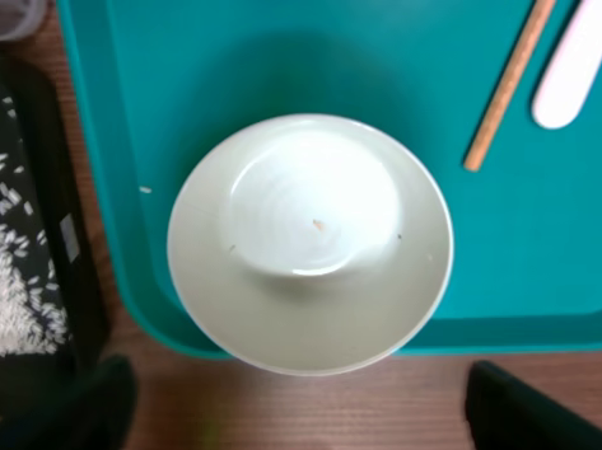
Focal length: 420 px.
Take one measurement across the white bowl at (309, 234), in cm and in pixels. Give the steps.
Physical span ≈ 11.7 cm
Edges: (168, 244), (452, 244)
Apparent span = 452 − 168 = 284 px
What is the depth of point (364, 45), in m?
0.18
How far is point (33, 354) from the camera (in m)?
0.25
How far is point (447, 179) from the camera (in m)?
0.21
